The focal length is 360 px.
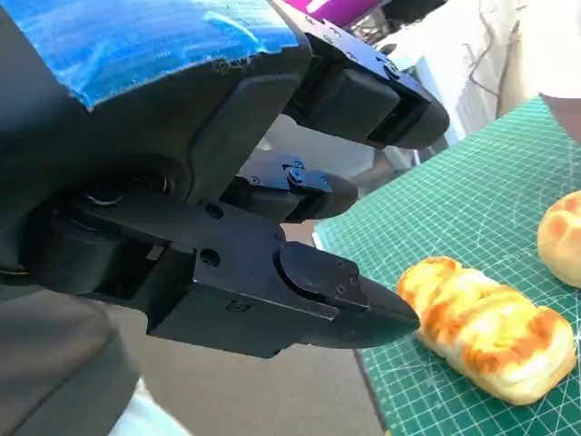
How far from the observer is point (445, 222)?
1.213 feet

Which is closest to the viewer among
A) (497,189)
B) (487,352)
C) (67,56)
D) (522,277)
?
(67,56)

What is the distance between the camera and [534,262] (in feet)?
0.881

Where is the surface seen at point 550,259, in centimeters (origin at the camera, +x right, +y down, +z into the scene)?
(17.5, 2.6, 23.6)

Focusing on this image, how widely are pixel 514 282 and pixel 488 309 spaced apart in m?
0.088

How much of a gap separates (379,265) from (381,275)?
0.016 m

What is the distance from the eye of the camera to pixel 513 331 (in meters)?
0.185

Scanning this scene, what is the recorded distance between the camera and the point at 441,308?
22.1 cm

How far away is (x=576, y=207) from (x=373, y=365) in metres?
0.178

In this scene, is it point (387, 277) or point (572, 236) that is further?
point (387, 277)

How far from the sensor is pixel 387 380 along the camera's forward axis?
10.16 inches

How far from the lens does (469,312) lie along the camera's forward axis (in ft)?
0.667

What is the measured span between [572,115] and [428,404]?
0.236m

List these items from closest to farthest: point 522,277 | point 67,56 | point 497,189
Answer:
point 67,56 → point 522,277 → point 497,189

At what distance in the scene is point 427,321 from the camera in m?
0.228

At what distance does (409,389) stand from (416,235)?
17.6 cm

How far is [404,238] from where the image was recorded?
38.5 cm

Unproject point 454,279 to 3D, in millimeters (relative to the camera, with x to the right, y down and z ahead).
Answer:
(110, 39, 236)

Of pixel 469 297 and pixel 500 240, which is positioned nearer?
pixel 469 297

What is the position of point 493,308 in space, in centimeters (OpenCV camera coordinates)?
(11.4, 4.9, 19.7)

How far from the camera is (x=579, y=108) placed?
25.4 centimetres

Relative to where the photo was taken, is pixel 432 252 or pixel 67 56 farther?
pixel 432 252

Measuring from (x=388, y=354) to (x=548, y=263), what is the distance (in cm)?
13.0
